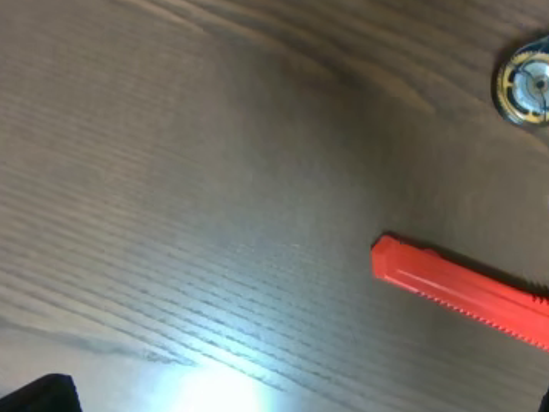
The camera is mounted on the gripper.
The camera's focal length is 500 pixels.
Of the point at (53,388) and the point at (348,9), the lower depth value goes to the point at (53,388).
The estimated depth of the point at (33,94) from the camera is 29.3 centimeters.
The range from the camera to the point at (468,145) is 28.4 centimeters.
The point at (242,214) sits 28.9 centimeters from the camera.
Looking through the camera, the point at (13,242) is about 29.3 centimeters away.
Taking depth into account, the point at (53,388) and the point at (348,9) are 25.8 centimeters apart.
